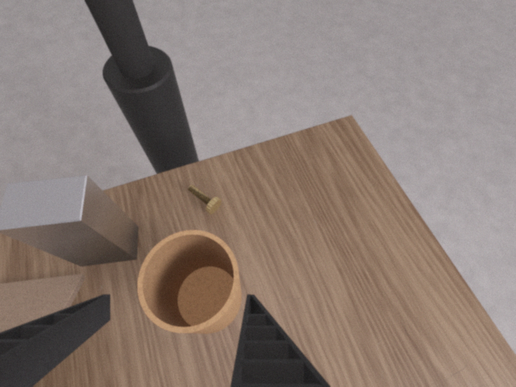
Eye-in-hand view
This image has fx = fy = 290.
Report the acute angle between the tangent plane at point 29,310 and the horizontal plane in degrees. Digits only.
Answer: 34
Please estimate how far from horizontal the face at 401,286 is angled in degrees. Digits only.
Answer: 0
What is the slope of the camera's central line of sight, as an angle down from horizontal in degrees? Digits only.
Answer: 64
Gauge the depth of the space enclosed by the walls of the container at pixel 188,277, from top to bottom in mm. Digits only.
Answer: 99
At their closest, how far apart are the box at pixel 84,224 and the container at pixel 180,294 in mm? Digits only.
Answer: 50
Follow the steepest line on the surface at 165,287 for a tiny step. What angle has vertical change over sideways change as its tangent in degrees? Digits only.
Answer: 90
